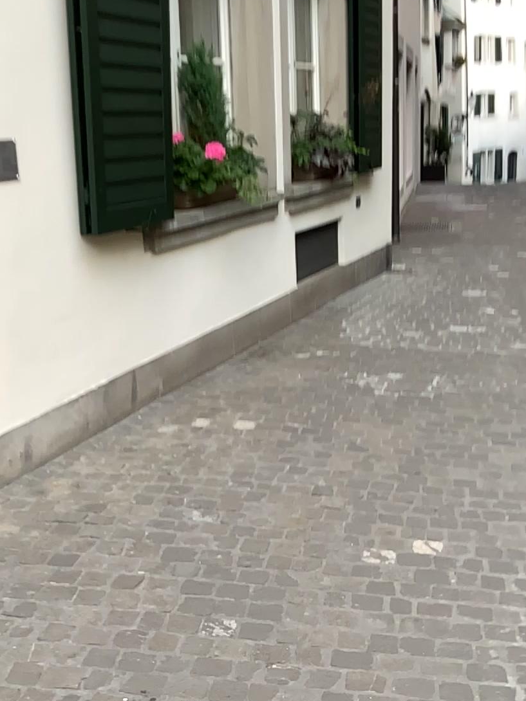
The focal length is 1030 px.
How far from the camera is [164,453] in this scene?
425 cm

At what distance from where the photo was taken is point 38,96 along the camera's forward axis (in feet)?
13.2

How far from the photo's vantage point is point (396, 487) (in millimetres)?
3932

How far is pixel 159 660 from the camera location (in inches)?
105

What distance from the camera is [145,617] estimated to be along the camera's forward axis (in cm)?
291

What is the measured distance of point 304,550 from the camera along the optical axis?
11.1 feet

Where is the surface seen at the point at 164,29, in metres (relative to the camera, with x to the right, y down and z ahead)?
(-0.46, -1.47, 4.89)

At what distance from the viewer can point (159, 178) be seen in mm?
4935

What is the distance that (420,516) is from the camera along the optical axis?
3.66m

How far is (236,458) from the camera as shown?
4209mm
